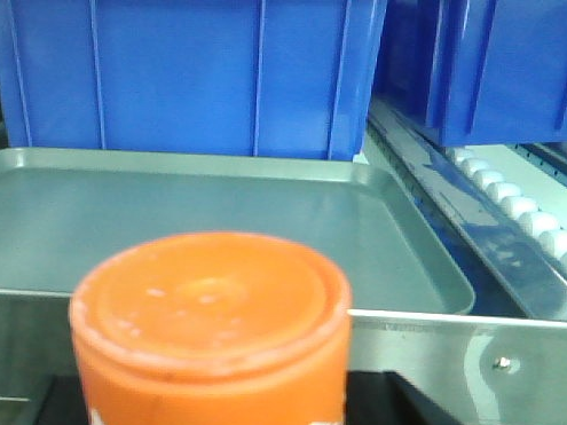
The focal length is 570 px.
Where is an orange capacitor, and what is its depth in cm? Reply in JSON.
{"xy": [212, 356], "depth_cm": 7.5}
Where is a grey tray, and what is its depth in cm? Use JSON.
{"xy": [157, 223], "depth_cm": 41.6}
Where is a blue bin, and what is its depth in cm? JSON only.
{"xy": [179, 75], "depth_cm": 48.9}
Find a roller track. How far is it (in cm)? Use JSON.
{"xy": [524, 212], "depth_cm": 48.0}
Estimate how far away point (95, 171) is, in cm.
50.8
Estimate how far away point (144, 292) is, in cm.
9.0
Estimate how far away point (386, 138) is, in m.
0.58
